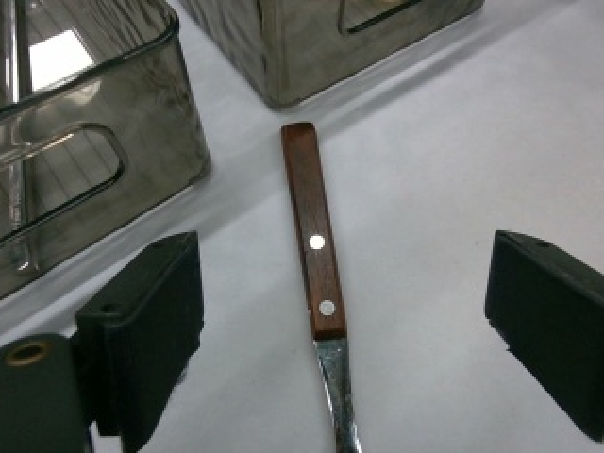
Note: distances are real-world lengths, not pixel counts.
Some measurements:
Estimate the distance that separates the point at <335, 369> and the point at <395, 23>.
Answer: Just about 16.2 cm.
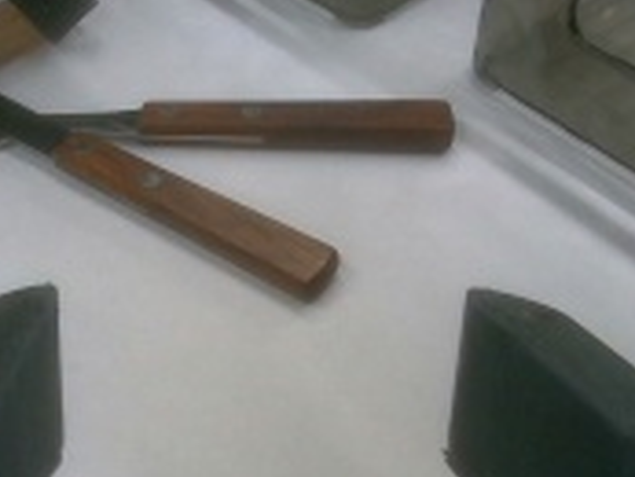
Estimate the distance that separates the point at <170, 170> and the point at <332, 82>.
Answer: Just about 6.6 cm.
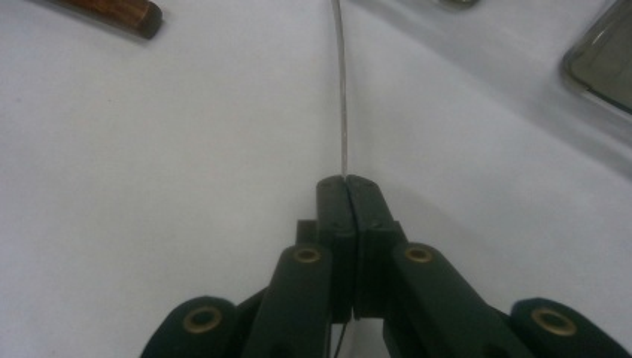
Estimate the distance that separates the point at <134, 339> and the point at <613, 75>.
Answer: Just about 19.6 cm.
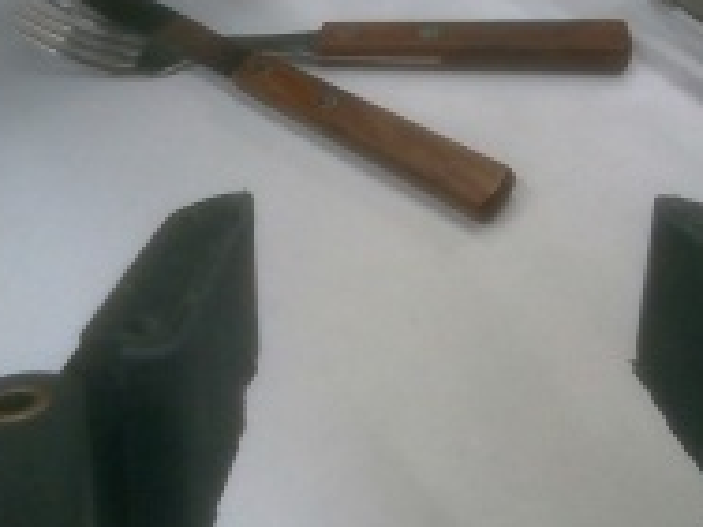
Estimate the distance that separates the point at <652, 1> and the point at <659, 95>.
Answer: Just about 4.4 cm.
